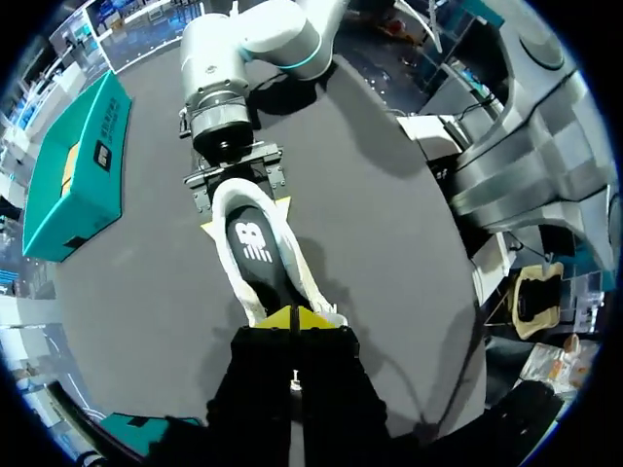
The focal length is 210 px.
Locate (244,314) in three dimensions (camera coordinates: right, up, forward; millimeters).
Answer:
(-86, -118, 272)

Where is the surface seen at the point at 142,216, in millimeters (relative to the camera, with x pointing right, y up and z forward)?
(-287, 29, 282)

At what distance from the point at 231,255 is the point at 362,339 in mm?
229

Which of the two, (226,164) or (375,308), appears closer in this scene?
(226,164)

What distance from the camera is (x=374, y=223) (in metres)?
0.322

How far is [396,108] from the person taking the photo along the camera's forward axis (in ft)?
4.540

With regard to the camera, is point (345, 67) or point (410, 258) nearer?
point (410, 258)

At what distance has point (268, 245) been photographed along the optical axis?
0.256 metres

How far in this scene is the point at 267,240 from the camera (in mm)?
256

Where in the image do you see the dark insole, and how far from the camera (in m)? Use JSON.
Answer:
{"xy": [258, 263], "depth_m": 0.252}

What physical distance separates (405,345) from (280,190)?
319mm

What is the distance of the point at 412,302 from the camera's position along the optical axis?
29.9cm

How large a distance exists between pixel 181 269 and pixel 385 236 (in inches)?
12.97

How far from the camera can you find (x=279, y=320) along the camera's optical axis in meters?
0.096

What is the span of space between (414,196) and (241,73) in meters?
0.351

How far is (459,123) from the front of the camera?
72.0 centimetres

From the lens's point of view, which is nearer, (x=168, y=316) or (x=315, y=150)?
(x=168, y=316)

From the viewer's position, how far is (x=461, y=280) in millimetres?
317
